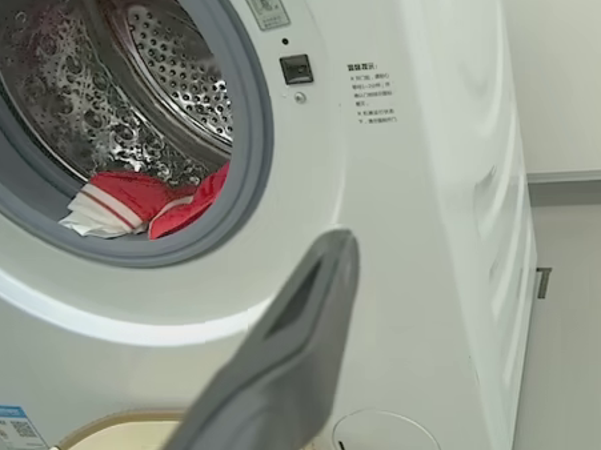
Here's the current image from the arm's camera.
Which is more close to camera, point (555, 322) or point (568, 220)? point (555, 322)
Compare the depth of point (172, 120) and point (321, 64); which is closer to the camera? point (321, 64)
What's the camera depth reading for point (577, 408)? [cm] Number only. 75.2
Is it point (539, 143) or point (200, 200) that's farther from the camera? point (539, 143)
